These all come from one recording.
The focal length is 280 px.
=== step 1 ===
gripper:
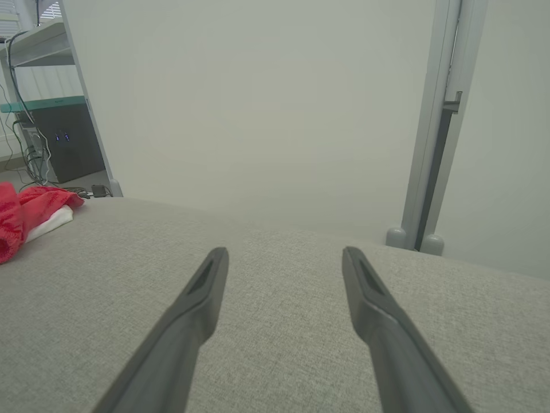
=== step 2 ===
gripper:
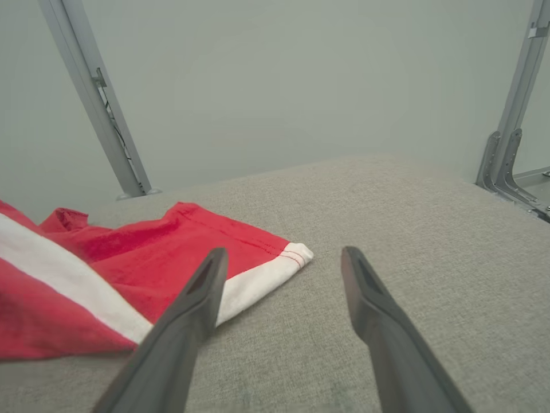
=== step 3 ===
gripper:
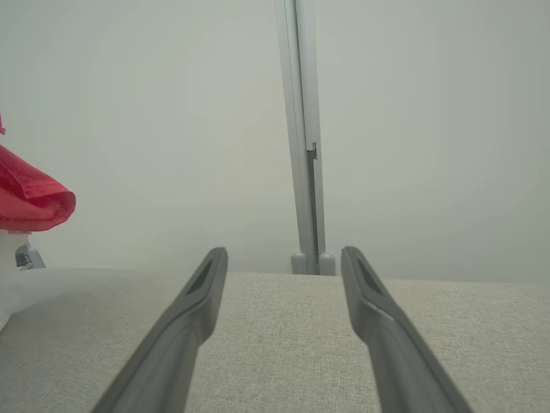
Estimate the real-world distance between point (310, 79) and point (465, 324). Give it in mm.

495

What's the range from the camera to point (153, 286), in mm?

388

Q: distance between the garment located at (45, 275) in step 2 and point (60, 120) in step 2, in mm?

553

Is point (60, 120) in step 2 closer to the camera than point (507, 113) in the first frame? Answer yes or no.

no

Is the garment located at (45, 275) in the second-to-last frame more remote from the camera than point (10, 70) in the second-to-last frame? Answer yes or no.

no

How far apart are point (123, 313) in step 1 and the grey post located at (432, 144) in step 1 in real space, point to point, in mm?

536

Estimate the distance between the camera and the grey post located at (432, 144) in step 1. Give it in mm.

512

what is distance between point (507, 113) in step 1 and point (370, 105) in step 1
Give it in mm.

214

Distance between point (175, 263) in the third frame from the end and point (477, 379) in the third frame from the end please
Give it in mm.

243

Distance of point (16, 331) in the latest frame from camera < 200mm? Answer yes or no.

no

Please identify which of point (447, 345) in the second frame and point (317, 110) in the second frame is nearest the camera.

point (447, 345) in the second frame

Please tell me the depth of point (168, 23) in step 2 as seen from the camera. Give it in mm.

547

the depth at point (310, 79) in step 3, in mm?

575

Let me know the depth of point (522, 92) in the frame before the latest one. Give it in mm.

730

